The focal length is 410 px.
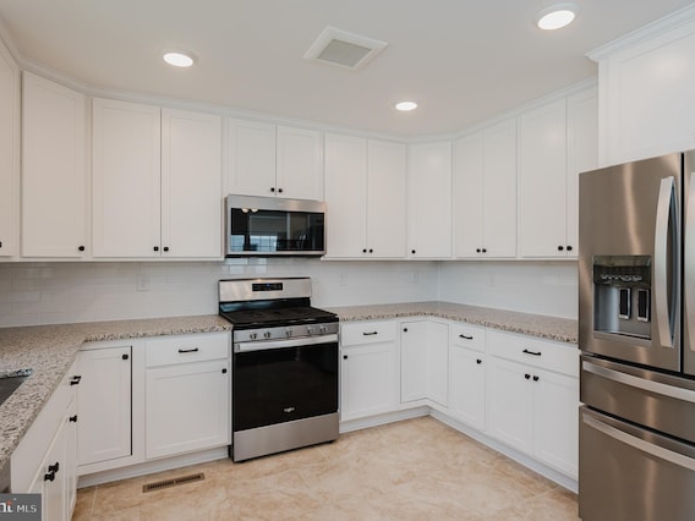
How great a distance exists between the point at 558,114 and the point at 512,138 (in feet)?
1.32

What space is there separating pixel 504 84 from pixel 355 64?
1.01 metres

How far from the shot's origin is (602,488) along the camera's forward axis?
1.96 m

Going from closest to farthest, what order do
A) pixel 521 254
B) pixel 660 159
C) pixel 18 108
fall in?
pixel 660 159 → pixel 18 108 → pixel 521 254

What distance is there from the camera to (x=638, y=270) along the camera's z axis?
1.81 meters

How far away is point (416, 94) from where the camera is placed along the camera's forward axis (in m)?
2.82

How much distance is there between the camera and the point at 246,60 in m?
2.35

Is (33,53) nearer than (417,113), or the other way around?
(33,53)

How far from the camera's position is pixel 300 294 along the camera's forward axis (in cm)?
355

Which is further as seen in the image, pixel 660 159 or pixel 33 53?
pixel 33 53

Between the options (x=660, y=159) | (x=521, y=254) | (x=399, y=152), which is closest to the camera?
(x=660, y=159)

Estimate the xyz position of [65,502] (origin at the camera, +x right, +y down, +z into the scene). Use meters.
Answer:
(-1.25, 1.07, 1.84)

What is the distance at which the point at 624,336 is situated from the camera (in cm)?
189

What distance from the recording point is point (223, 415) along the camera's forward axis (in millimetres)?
2805

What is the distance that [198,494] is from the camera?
8.02 feet

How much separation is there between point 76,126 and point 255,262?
1.52 m

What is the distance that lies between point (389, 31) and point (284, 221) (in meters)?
1.57

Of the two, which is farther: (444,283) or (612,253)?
(444,283)

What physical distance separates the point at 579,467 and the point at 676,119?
174 cm

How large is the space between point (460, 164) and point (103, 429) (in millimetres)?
3296

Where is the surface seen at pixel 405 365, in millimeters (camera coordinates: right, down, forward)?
(484, 871, 3452)

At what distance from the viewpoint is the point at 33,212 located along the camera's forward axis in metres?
2.38

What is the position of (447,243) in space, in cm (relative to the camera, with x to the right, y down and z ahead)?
(90, -15, 374)
